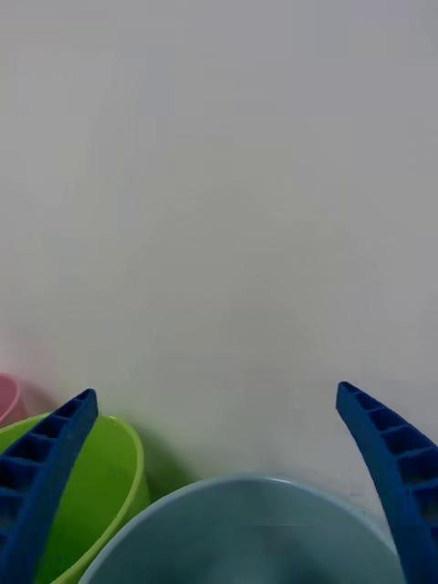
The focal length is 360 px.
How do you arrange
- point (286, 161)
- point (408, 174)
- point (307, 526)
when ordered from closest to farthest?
point (408, 174), point (286, 161), point (307, 526)

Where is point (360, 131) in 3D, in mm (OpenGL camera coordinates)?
(65, 72, -158)

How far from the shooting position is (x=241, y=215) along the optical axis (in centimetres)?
20.0

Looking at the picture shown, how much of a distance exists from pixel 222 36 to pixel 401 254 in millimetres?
137

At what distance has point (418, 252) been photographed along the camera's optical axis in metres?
0.16

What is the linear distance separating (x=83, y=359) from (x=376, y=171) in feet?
0.91

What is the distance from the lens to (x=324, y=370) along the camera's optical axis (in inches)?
8.08

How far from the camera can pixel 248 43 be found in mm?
169

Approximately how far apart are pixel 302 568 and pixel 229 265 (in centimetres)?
18.5

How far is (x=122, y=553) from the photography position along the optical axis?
0.19 m

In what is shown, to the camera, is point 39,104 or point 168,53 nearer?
point 168,53

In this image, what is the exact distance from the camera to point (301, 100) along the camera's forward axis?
0.17 meters

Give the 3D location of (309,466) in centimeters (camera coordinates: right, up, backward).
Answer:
(6.2, -11.2, -23.3)

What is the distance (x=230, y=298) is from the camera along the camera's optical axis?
0.22 meters

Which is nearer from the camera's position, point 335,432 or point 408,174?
point 408,174

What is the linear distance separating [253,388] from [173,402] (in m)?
0.08

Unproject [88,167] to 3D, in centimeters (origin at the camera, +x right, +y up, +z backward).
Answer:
(-8.7, 8.7, -24.5)

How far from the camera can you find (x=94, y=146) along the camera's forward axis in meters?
0.24

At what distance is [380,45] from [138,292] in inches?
7.75

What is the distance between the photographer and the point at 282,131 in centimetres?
17.4

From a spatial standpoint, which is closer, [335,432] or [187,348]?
[335,432]

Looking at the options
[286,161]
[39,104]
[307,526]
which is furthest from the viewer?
[39,104]

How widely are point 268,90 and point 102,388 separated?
0.27 m
